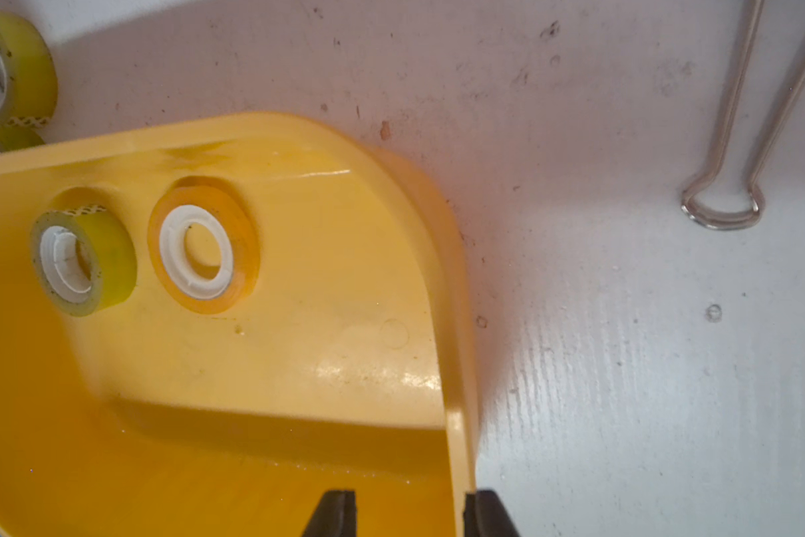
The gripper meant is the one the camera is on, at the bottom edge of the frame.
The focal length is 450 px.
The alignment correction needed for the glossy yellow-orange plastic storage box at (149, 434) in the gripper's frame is 16 centimetres left and 11 centimetres down.
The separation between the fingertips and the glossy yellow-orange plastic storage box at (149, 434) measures 23 centimetres.
